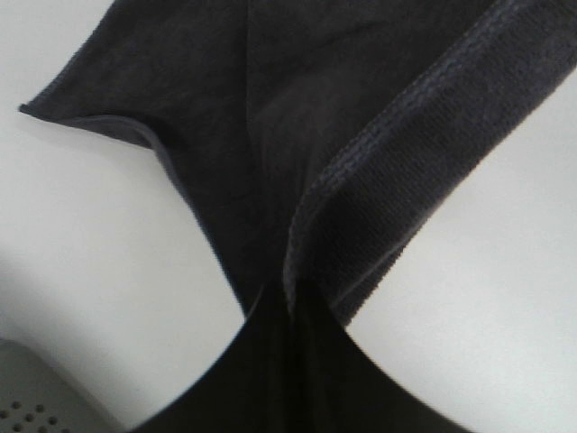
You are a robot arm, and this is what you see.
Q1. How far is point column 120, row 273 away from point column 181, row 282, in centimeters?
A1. 4.1 centimeters.

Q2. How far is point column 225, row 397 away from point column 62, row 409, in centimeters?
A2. 26.7 centimeters.

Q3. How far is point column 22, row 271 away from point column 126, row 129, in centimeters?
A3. 12.0 centimeters.

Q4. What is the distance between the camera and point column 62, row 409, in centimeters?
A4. 27.8 centimeters.

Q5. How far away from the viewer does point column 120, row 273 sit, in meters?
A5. 0.290 meters.

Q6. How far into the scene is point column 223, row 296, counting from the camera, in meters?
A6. 0.286 meters.

